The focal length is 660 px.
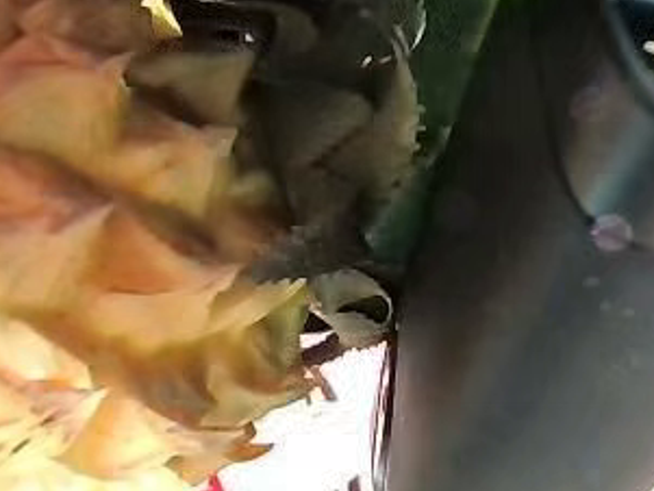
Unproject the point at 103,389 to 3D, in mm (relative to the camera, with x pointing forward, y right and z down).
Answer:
(87, -28, 18)

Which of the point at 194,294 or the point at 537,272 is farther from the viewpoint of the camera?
the point at 194,294

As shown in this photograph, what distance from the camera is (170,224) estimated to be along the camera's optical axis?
0.272 ft

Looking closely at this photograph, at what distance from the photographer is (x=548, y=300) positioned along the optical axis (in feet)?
0.20

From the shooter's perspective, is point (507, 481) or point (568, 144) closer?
point (568, 144)

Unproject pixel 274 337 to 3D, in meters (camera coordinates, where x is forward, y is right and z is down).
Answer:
(0.091, -0.007, 0.012)

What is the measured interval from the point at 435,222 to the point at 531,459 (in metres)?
0.03

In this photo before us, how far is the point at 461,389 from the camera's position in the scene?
72 millimetres

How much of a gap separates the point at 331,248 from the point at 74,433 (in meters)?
0.04

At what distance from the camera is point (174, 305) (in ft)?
0.28

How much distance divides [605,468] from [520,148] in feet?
0.12

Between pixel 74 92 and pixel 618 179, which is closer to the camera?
pixel 618 179

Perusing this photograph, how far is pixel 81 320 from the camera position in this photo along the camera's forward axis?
86mm

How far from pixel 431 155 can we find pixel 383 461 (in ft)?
0.14

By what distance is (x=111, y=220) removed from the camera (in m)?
0.08

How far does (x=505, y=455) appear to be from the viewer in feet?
0.24

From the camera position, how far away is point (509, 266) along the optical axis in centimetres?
6.1

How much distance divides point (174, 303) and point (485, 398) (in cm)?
4.0

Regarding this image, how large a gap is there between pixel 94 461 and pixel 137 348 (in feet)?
0.05

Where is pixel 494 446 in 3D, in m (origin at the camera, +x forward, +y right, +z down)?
(0.073, 0.018, 0.021)

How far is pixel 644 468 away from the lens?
0.07 m
